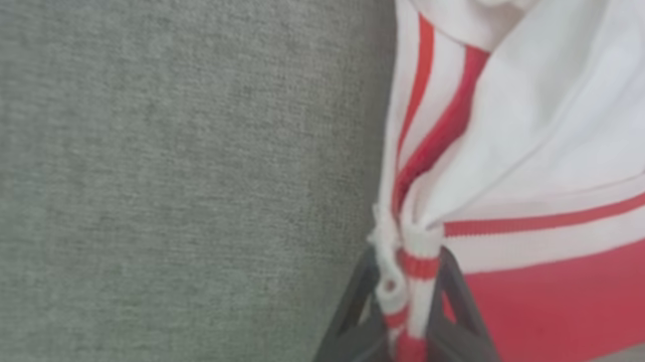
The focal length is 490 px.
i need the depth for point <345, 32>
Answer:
about 15.1 centimetres
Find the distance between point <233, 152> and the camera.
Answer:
about 14.4 centimetres
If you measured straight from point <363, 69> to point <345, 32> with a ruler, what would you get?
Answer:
about 1.2 centimetres
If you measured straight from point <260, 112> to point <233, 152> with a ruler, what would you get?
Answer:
about 1.3 centimetres
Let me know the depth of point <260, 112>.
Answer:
about 14.5 centimetres
